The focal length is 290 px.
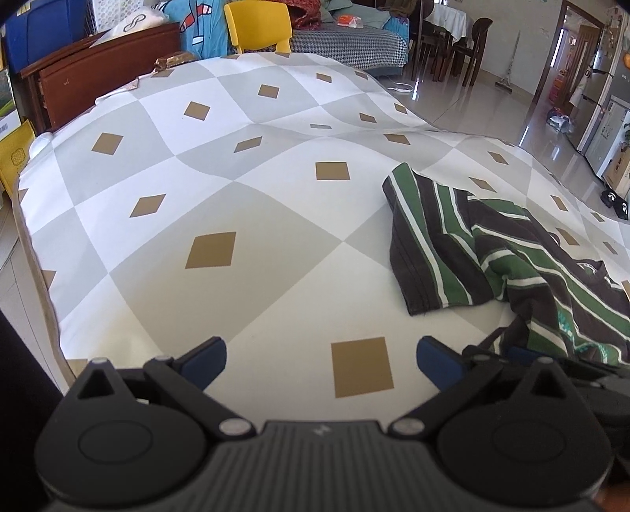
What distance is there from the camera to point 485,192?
391 mm

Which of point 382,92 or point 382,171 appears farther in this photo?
point 382,92

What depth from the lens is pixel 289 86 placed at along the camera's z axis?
0.602 metres

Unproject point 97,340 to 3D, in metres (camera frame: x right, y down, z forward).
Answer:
(-0.196, 0.061, 0.198)

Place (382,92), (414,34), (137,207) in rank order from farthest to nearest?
(414,34) → (382,92) → (137,207)

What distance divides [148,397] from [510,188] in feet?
1.923

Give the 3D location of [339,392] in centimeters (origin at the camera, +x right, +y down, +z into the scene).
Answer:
(1.3, 8.4, 19.1)

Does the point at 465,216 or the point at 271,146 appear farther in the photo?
the point at 271,146

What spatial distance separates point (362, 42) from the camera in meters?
1.233

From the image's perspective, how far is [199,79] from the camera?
493mm

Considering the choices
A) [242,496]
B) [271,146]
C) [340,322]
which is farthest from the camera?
[271,146]

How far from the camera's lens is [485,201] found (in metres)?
0.339

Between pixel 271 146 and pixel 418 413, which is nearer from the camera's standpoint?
pixel 418 413

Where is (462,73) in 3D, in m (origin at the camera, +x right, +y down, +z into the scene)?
(1.533, -2.154, 2.378)

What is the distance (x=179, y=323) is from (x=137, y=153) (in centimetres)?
34.6

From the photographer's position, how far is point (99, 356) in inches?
7.47

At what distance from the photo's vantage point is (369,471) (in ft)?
0.154

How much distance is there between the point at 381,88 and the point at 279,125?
19.12 inches

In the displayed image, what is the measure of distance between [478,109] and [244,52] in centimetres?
185.7

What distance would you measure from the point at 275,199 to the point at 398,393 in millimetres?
234

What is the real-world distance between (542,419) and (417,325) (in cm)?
18.3

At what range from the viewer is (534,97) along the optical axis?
2979 millimetres

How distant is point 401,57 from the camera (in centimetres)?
166.2
